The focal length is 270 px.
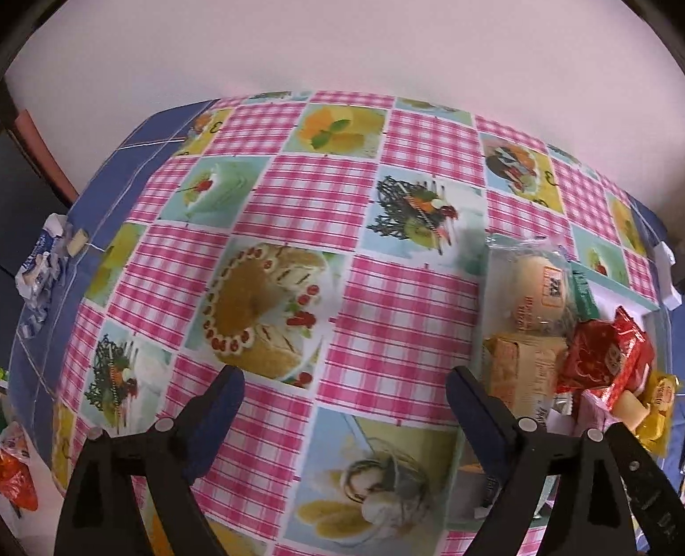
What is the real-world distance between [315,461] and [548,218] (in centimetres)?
34.6

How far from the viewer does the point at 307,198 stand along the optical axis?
0.267 m

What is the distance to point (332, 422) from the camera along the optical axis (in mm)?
172

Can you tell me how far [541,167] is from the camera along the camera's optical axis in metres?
0.285

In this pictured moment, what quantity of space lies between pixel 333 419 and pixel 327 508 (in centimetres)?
7.1

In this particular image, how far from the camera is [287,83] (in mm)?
375

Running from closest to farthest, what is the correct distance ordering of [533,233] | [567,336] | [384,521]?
[384,521] → [567,336] → [533,233]

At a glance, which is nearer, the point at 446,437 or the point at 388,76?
the point at 446,437

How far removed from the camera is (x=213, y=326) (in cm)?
20.9

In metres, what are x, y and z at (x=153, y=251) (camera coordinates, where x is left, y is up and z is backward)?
(0.211, 0.033, -0.250)

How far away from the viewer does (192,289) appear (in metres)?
0.226

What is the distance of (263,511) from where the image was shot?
0.138m

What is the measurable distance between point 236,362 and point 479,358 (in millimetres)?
181

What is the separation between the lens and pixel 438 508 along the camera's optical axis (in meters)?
0.136

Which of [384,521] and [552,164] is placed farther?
[552,164]

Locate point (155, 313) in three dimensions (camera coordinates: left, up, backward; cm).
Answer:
(18.0, -3.1, -21.5)

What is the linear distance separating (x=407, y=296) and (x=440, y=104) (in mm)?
332
